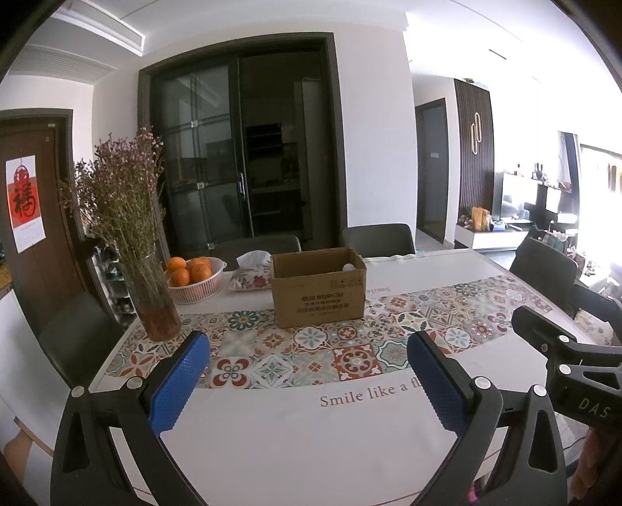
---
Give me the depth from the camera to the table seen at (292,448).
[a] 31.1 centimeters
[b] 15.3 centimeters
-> a
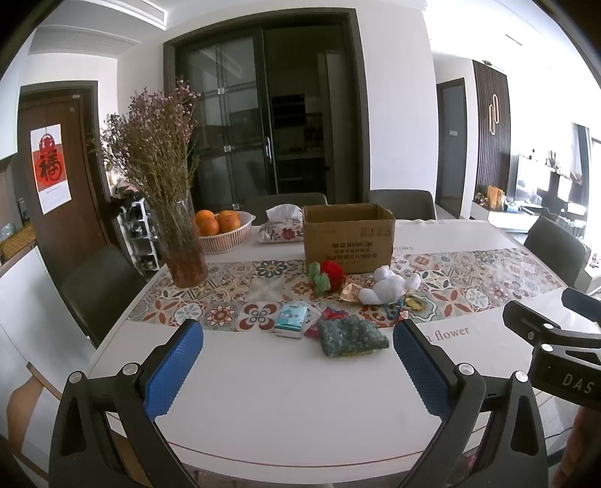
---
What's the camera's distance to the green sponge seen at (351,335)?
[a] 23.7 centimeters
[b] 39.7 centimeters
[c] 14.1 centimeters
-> b
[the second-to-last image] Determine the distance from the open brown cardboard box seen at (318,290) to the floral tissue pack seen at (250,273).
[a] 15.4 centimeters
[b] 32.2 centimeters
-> b
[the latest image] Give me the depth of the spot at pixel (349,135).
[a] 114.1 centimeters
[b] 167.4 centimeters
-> b
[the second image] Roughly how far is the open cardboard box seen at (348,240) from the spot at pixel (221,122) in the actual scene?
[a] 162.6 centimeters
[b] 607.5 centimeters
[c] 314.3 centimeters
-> a
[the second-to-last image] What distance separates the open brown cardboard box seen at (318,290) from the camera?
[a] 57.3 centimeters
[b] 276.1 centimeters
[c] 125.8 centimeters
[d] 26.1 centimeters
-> a
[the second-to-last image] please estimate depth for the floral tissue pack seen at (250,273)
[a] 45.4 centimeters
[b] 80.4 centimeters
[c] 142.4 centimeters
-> b
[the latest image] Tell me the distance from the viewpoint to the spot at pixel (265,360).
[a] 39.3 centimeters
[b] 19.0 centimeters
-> a
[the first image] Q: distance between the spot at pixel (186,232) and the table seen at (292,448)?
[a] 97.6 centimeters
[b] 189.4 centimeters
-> b
